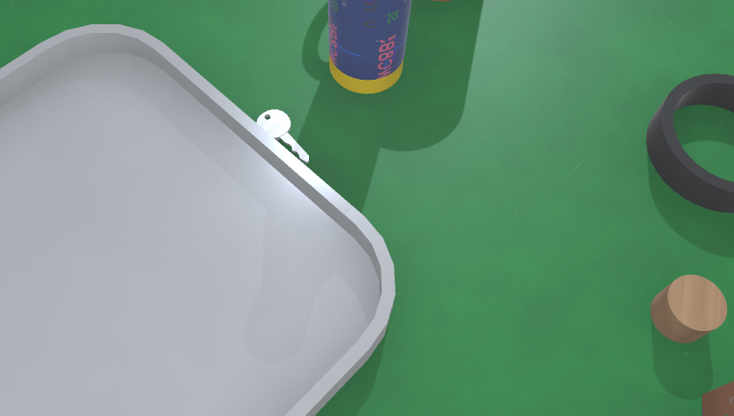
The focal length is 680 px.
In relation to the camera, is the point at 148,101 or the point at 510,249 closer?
the point at 510,249

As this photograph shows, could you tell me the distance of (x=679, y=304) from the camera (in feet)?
1.230

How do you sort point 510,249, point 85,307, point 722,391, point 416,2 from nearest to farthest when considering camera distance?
point 722,391 < point 85,307 < point 510,249 < point 416,2

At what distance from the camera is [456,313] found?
0.392m

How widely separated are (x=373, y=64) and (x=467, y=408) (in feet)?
0.710

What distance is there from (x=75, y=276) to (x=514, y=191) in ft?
0.882

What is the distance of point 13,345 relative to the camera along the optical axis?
0.371 meters

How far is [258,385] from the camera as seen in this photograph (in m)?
0.366

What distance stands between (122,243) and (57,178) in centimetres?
6.3

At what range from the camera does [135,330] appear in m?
0.377

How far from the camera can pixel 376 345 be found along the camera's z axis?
37.8 centimetres

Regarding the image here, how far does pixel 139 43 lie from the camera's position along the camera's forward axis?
44.9 centimetres

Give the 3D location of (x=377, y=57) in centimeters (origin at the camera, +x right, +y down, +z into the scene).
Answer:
(0.7, -9.5, 42.8)

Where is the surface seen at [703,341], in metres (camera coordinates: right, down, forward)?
(0.193, 0.076, 0.390)

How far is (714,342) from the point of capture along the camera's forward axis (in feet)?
1.280

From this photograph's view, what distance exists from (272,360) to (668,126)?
28.3 cm

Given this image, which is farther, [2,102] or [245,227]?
[2,102]

